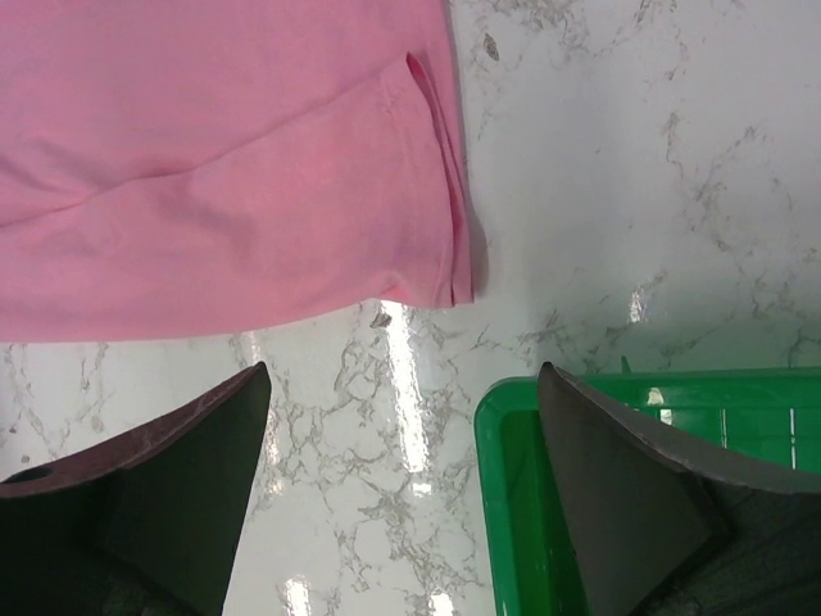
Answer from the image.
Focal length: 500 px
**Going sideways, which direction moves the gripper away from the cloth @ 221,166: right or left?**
right

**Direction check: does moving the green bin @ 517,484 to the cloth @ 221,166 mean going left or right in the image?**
left

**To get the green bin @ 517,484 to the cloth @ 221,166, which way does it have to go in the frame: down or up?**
up

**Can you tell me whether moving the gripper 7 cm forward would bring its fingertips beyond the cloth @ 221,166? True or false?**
false

